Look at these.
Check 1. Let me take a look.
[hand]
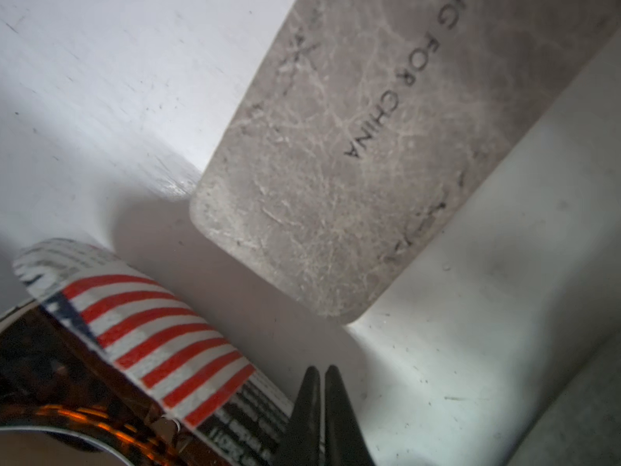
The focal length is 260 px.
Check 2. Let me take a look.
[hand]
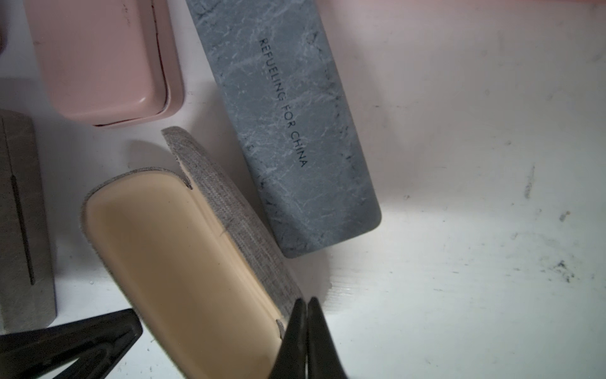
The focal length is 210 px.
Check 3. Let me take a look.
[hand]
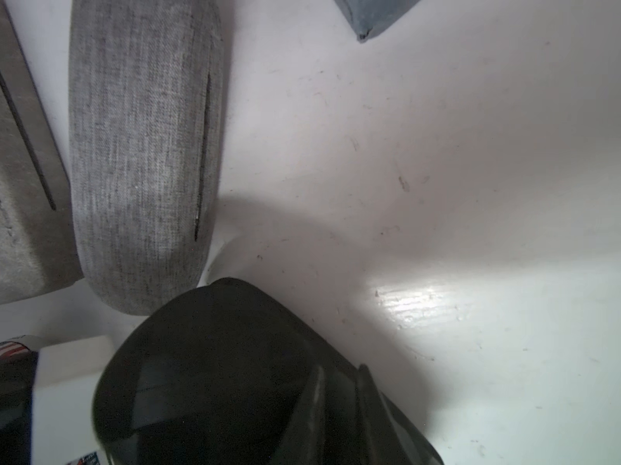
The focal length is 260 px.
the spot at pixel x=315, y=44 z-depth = 124 mm.
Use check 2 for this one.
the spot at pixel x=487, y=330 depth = 162 mm.
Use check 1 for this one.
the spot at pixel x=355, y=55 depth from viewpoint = 63 mm.
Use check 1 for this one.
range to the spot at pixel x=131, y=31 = 94 mm.
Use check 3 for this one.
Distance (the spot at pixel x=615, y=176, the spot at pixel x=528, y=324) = 74 mm.
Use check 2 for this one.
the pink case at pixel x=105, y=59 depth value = 122 mm.
